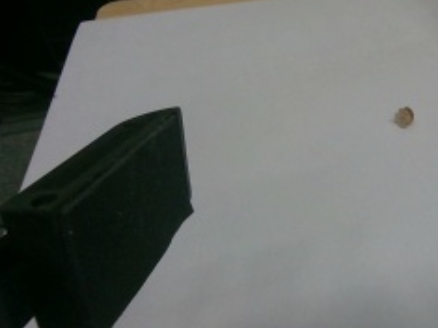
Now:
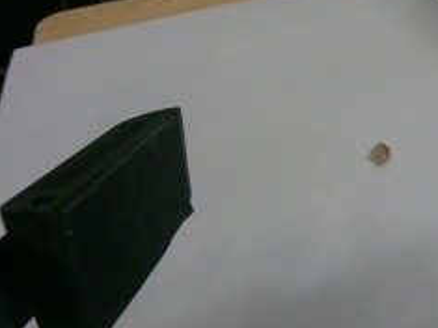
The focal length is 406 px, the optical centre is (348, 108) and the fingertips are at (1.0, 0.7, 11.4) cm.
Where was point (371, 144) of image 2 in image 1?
[396, 108]
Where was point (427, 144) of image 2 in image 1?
out of view
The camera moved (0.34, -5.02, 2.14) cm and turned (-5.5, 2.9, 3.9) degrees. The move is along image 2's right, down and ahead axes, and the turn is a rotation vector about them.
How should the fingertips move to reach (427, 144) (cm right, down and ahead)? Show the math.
Same point in image 1: out of view, so can't triangulate
Estimated depth ≈ 26.5 cm
Right of the camera = (x − centre x) × depth ÷ focal length = (427 − 348) × 26.5 ÷ 406 = 5.2 cm
Down from the camera = (y − centre y) × depth ÷ focal length = (144 − 108) × 26.5 ÷ 406 = 2.3 cm
From the fingertips = (right, down, depth) − fingertips = (5.2, 2.3, 26.5) − (1.0, 0.7, 11.4) = (4.2, 1.6, 15.1) cm
Between the fingers? no
